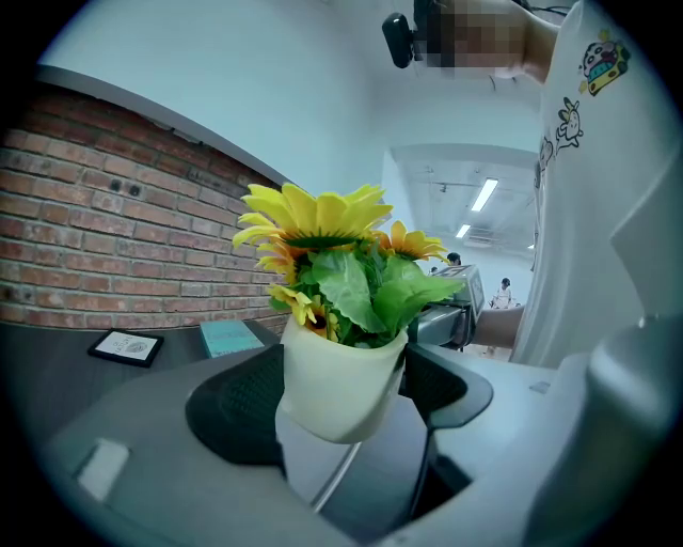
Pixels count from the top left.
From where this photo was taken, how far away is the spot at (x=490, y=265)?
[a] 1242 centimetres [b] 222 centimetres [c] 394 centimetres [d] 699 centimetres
c
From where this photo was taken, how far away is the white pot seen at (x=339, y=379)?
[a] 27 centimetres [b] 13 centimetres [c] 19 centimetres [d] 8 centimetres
d
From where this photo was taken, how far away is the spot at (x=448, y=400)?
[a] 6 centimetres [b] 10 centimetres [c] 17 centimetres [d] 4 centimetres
a
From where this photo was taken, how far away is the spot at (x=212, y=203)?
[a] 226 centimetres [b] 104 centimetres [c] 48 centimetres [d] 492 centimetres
c
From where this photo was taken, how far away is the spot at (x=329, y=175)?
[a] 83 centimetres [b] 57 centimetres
a
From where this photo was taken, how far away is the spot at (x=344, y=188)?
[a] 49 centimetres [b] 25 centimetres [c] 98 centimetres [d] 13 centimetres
c
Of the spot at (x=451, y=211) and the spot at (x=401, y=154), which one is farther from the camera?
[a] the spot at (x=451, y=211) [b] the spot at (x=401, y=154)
a
